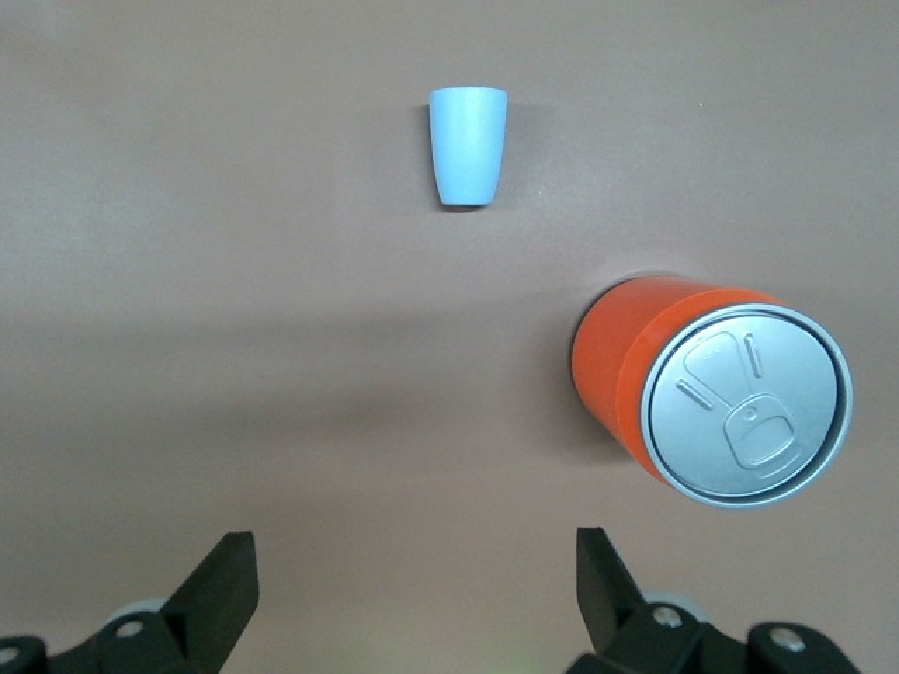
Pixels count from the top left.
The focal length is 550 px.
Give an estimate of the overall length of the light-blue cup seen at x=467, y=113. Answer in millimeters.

109

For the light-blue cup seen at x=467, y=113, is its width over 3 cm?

Yes.

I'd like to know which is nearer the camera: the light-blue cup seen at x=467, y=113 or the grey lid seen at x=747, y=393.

grey lid

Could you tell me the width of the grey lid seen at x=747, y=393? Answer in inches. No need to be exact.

7

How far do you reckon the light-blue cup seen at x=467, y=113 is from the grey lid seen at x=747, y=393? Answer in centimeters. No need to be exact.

34

